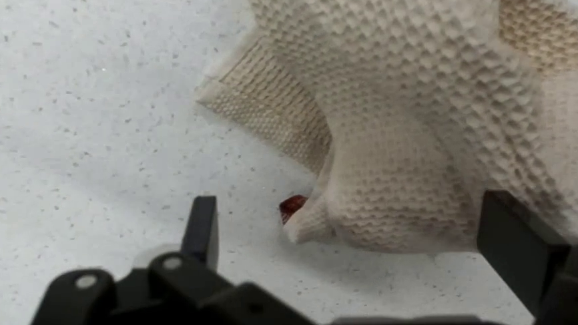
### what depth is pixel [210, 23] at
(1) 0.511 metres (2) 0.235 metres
2

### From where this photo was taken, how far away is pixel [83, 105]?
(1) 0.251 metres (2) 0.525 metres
1

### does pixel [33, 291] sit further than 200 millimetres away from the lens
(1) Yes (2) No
1

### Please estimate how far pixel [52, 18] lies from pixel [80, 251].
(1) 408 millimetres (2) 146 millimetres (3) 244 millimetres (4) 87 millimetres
2

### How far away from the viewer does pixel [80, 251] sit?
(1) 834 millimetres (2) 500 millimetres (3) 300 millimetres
3

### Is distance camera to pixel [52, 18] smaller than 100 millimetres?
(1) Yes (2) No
2

